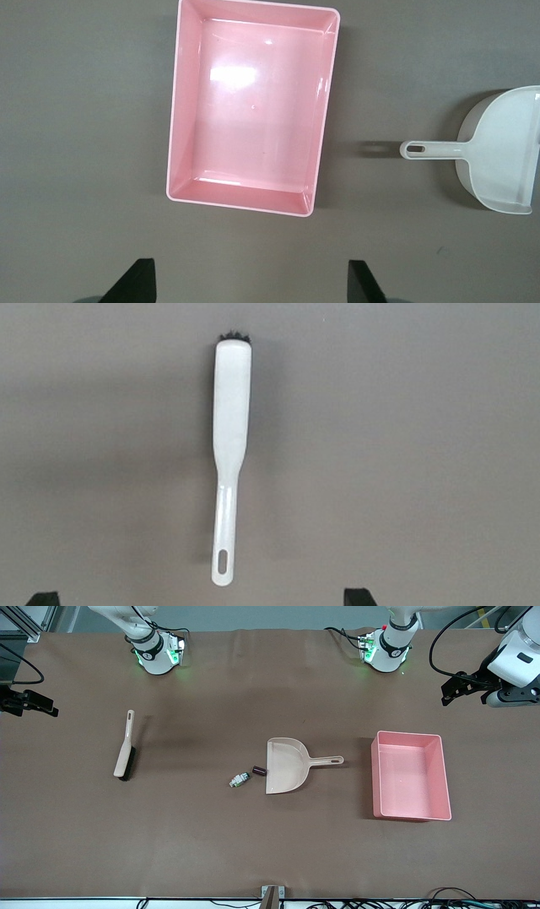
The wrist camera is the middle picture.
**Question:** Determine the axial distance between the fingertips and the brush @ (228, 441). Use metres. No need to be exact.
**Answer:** 0.38 m

